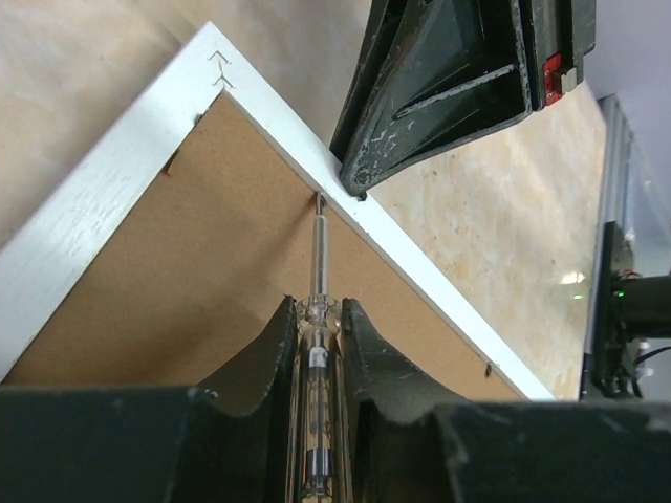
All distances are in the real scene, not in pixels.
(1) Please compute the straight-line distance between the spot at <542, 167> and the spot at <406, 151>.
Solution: 0.284 meters
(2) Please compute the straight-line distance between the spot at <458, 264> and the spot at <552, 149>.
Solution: 0.223 meters
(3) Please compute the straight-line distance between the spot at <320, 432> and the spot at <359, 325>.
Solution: 0.034 meters
